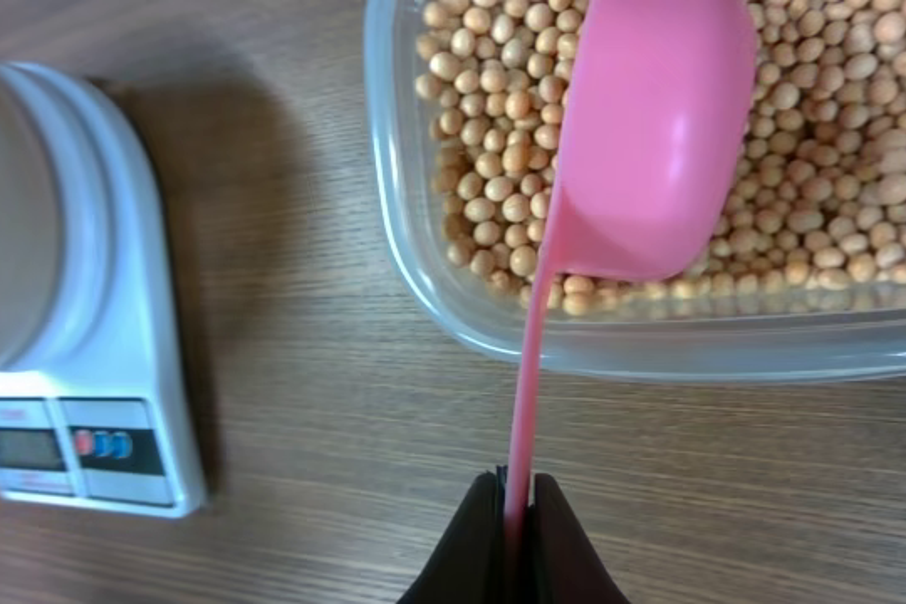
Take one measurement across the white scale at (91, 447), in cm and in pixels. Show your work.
Real size: about 20.6 cm
Edges: (95, 89), (95, 509)
Size in pixels = 509 - 89 = 420 px
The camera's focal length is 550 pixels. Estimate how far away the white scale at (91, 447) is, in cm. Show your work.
Depth = focal length * real size / size in pixels = 550 * 20.6 / 420 = 27.0 cm
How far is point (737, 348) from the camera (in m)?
0.112
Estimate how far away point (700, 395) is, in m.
0.181
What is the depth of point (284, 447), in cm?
24.7
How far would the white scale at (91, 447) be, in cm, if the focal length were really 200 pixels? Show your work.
Depth = focal length * real size / size in pixels = 200 * 20.6 / 420 = 9.8 cm
